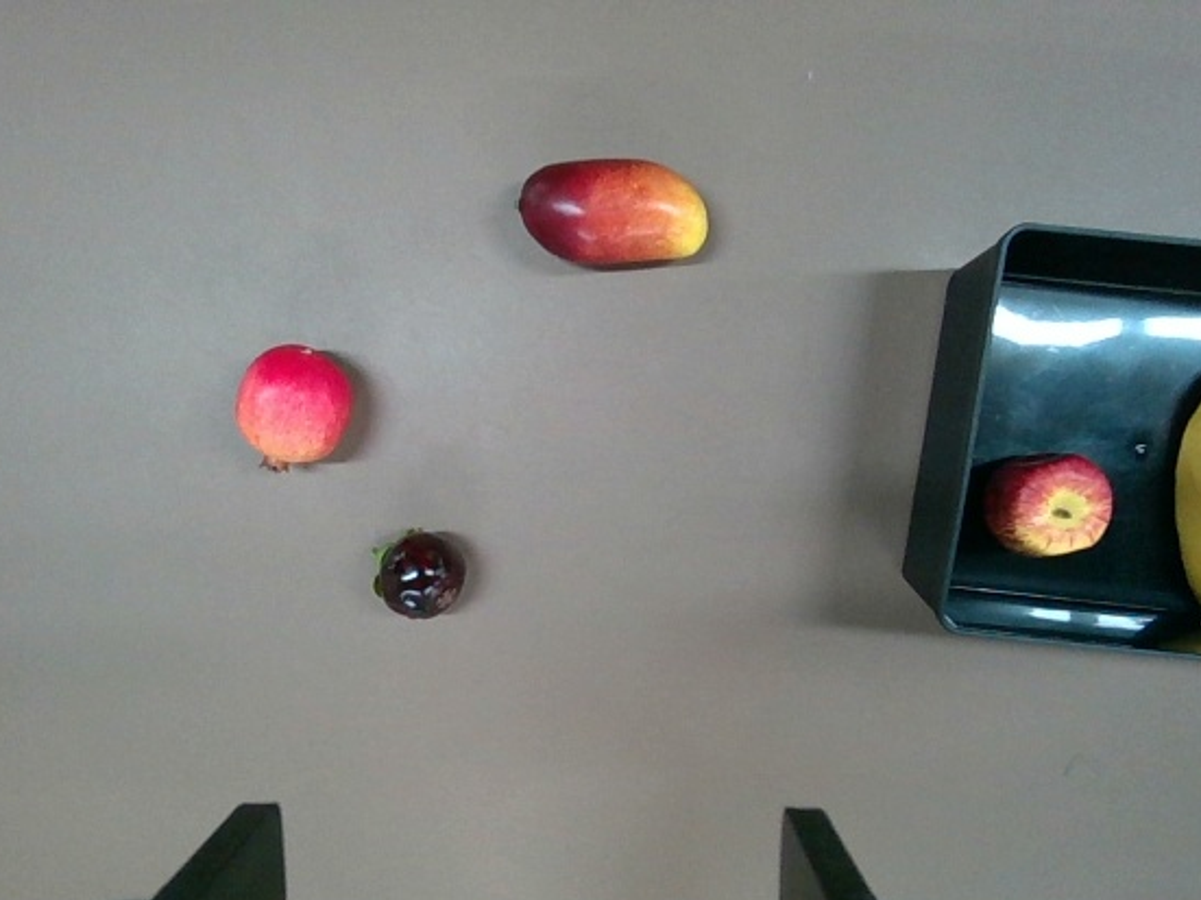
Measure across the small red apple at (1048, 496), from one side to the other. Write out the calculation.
Actual size ≈ 6.5 cm
Edges: (1048, 454), (1048, 554)
Size in pixels = 554 - 454 = 100 px
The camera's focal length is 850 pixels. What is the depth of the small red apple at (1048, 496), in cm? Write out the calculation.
Distance = focal length × actual size / size in pixels = 850 × 6.5 / 100 = 55.2 cm
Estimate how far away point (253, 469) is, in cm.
62.2
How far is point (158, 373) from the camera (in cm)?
61.3
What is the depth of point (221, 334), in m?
0.61
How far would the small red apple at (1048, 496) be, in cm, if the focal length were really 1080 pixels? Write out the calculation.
Distance = focal length × actual size / size in pixels = 1080 × 6.5 / 100 = 70.2 cm
